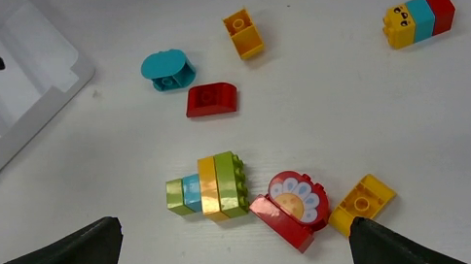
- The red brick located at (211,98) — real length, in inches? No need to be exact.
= 2
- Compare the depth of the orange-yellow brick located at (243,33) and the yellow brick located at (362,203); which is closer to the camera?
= yellow brick
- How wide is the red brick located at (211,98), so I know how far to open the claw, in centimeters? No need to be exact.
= 4
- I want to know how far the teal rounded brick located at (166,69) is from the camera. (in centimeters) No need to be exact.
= 47
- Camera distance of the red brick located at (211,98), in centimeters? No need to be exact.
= 45
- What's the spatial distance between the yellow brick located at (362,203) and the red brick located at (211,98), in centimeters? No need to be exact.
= 21
